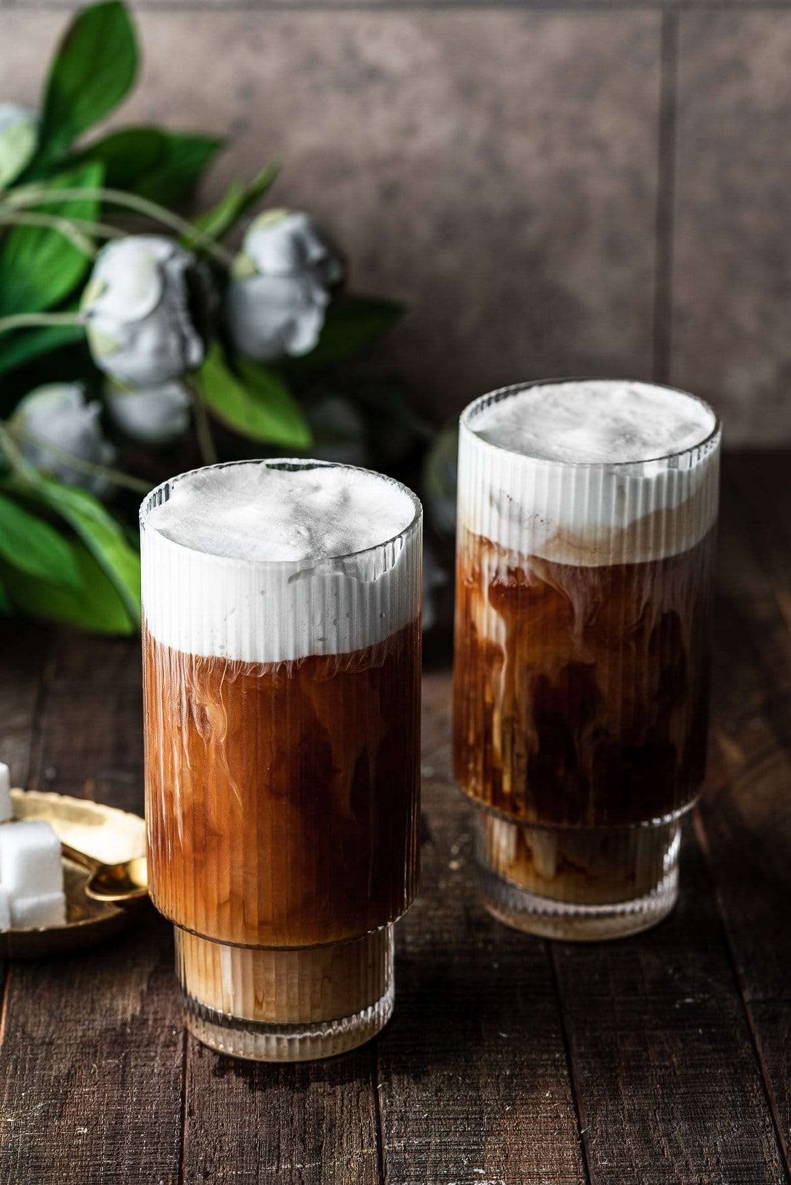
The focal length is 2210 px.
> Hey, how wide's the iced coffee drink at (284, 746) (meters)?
approximately 0.069 meters
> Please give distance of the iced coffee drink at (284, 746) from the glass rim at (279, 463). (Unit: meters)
approximately 0.082 meters
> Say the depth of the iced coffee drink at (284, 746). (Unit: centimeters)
approximately 55.9 centimeters
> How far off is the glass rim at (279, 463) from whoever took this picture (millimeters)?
approximately 595 millimeters
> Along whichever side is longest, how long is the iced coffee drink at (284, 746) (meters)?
approximately 0.153 meters
